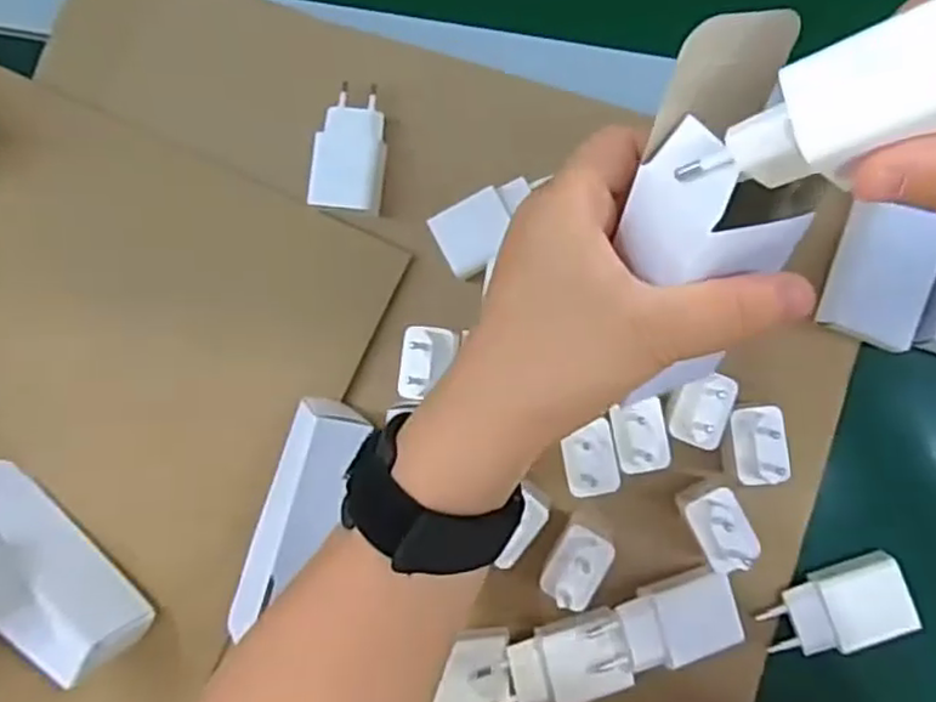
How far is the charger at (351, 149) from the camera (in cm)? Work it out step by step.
Opposite edges: (343, 84), (327, 209)
Actual size ≈ 7.6 cm
Apparent size = √((343 − 327)² + (209 − 84)²) = 126 px
Focal length ≈ 790 px
Distance from the camera = focal length × actual size ÷ apparent size = 790 × 7.6 ÷ 126 = 47.7 cm
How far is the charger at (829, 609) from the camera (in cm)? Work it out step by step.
Opposite edges: (768, 649), (913, 600)
Actual size ≈ 8.4 cm
Apparent size = √((913 − 768)² + (649 − 600)²) = 153 px
Distance from the camera = focal length × actual size ÷ apparent size = 790 × 8.4 ÷ 153 = 43.4 cm
